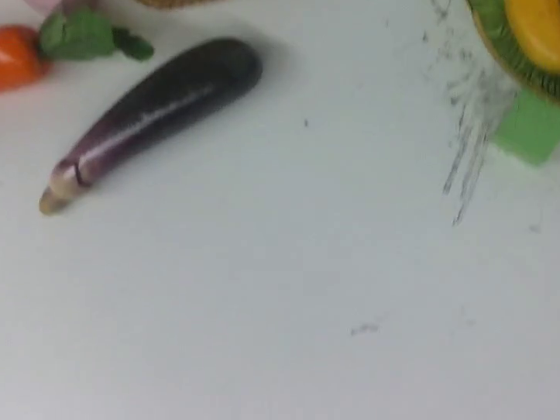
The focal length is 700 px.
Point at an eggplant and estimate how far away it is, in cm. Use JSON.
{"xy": [213, 74], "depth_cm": 45.6}
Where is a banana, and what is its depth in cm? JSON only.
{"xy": [536, 15], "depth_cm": 45.0}
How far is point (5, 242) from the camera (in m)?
0.462
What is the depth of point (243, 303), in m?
0.443
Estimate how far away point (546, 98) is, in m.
0.433
